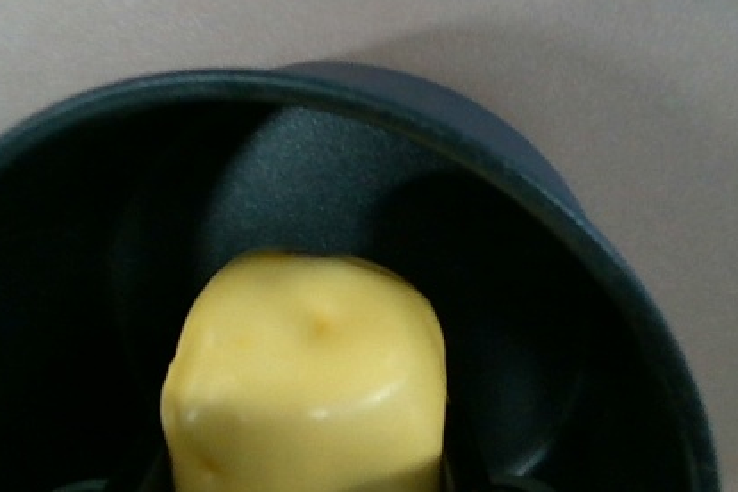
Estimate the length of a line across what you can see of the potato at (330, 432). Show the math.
Physical span ≈ 5.4 cm
Edge pixels: (164, 432), (442, 432)
Span in pixels = 442 - 164 = 278 px
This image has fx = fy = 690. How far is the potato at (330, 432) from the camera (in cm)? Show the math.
Distance = focal length × physical span / span in pixels = 690 × 5.4 / 278 = 13.4 cm
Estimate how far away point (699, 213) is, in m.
0.189
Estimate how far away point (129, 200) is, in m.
0.196
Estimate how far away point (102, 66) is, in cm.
21.1
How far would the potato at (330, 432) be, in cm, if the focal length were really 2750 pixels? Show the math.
Distance = focal length × physical span / span in pixels = 2750 × 5.4 / 278 = 53.4 cm
